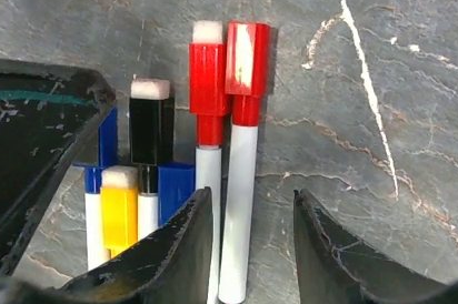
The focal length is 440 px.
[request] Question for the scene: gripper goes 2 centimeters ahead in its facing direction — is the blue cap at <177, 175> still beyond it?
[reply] No.
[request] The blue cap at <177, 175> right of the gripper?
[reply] No.
